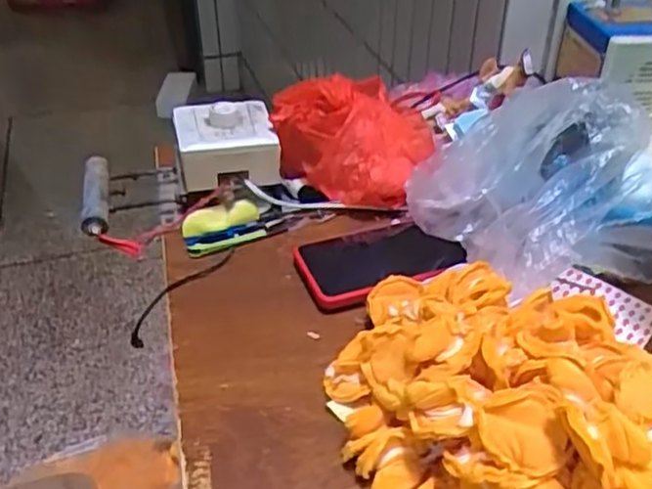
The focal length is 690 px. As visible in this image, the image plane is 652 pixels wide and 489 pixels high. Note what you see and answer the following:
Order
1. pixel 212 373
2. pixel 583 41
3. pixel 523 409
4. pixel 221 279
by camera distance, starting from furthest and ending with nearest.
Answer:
pixel 583 41
pixel 221 279
pixel 212 373
pixel 523 409

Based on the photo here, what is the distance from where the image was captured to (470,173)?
0.52 metres

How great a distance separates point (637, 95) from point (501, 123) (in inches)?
11.06

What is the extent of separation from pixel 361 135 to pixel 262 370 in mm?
242

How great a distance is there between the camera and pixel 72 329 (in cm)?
157.1

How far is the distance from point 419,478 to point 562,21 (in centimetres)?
56.8

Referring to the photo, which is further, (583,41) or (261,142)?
(583,41)

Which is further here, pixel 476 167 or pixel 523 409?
pixel 476 167

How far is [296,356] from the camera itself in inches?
20.29

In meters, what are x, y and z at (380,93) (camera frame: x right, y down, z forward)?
(0.052, -0.144, 0.657)

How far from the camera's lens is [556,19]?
76.3 cm

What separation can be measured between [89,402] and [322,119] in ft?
3.32

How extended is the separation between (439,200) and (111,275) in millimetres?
1376

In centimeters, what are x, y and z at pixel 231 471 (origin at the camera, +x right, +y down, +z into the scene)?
(-6.0, 14.3, 43.9)

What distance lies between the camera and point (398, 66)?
1.16 m

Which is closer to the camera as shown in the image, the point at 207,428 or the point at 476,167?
the point at 207,428

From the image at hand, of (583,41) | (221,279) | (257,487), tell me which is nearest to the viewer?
(257,487)

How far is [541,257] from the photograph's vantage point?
19.55 inches

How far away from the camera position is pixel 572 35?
0.73 m

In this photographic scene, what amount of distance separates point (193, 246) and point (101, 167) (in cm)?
14.0

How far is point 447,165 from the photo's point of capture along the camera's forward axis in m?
0.51

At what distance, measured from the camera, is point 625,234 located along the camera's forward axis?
52.8 centimetres

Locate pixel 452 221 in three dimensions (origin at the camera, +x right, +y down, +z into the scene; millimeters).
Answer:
(96, -17, 521)
